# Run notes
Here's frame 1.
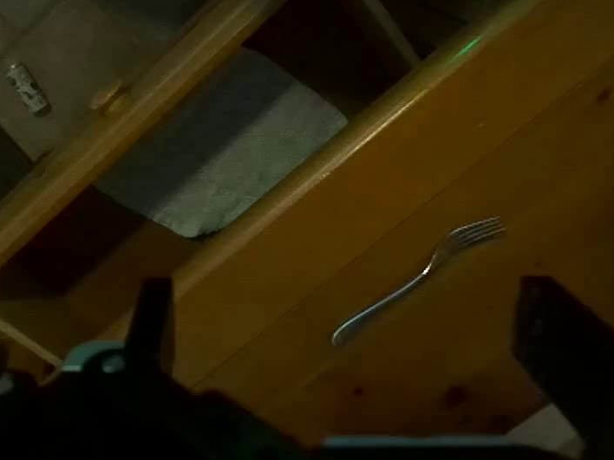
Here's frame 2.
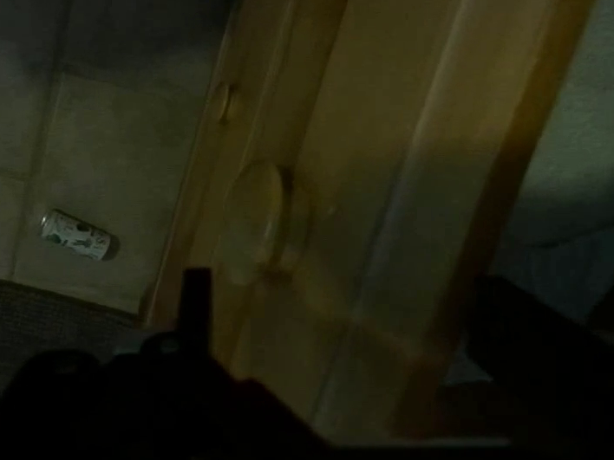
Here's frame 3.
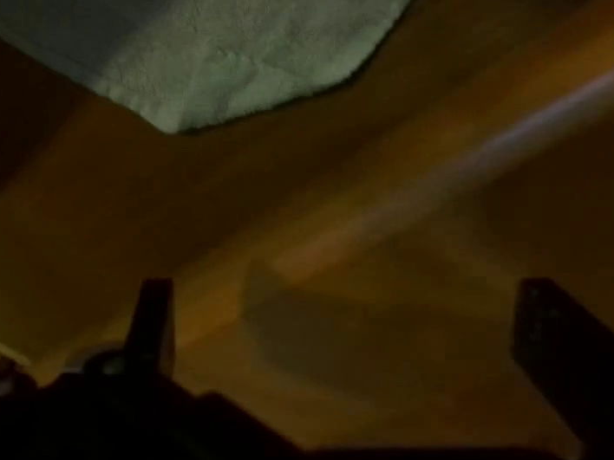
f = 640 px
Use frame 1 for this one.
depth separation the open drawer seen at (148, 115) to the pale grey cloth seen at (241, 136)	18 cm
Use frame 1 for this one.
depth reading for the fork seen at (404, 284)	57 cm
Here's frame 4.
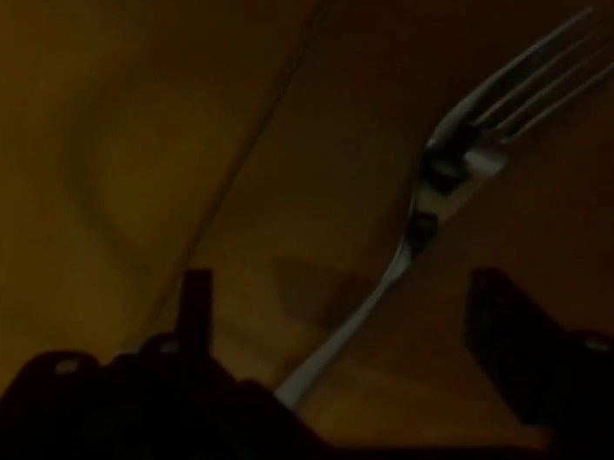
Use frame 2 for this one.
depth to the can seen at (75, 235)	87 cm
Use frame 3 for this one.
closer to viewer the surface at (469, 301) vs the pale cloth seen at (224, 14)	the surface at (469, 301)
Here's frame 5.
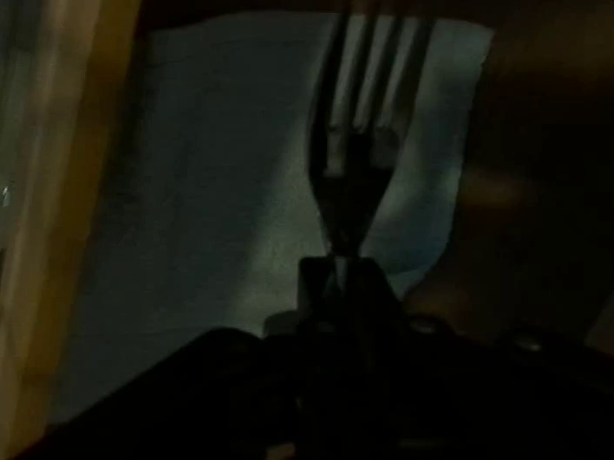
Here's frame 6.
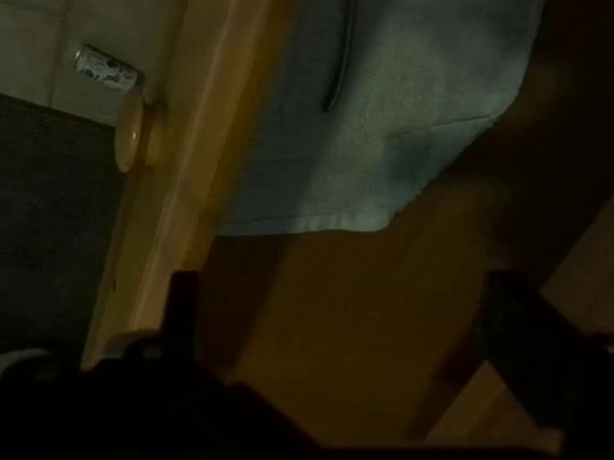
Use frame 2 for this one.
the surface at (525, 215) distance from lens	33 cm
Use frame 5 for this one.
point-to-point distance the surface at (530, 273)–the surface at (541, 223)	4 cm
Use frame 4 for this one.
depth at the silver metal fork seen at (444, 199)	17 cm
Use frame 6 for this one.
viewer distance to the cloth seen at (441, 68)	42 cm
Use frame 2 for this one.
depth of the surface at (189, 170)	88 cm
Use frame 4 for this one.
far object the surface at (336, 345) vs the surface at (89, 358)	the surface at (336, 345)
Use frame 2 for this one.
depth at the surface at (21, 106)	81 cm
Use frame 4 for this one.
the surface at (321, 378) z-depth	22 cm
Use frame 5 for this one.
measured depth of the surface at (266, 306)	37 cm
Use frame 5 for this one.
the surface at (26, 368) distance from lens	18 cm
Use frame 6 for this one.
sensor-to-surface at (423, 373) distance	64 cm
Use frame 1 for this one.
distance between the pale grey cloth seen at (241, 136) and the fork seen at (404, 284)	27 cm
